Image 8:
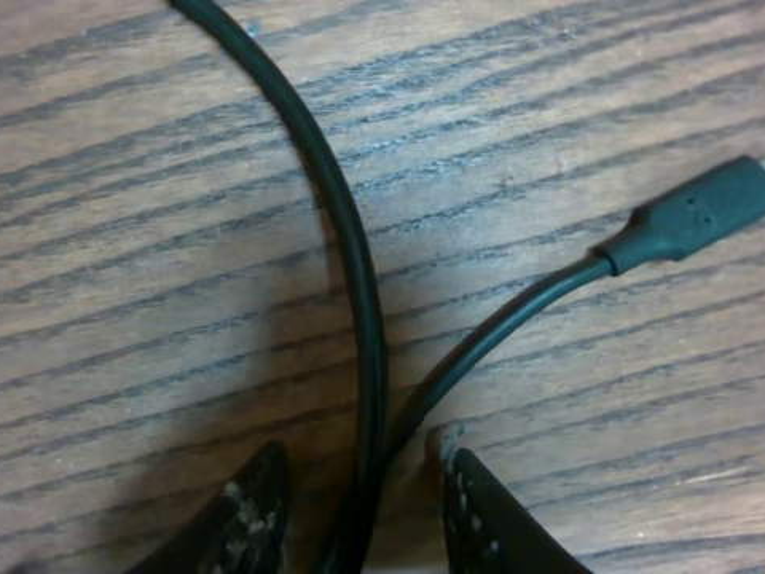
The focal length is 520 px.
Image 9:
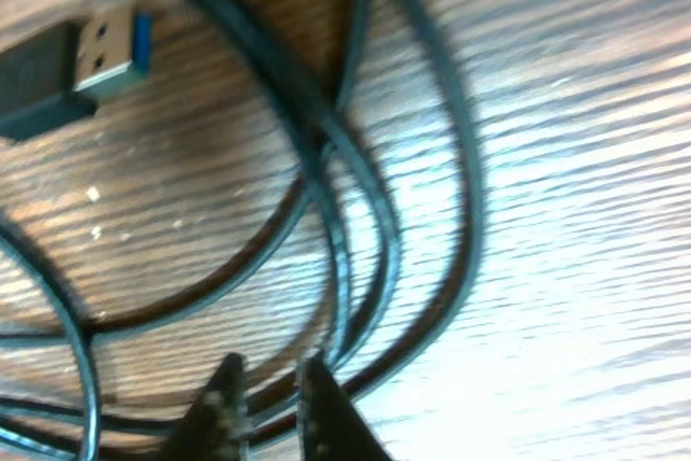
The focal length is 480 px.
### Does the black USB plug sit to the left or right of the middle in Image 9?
left

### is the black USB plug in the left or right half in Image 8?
right

